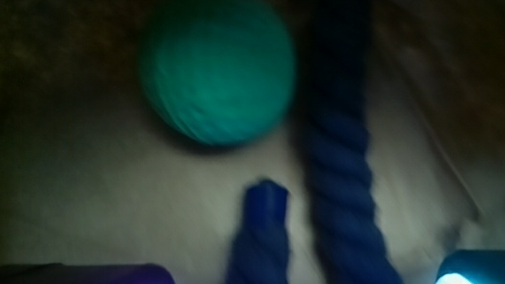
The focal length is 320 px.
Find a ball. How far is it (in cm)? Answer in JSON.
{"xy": [216, 53], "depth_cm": 7.3}
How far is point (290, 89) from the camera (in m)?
0.082
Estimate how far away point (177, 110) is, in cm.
7.3
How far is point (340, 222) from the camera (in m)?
0.078
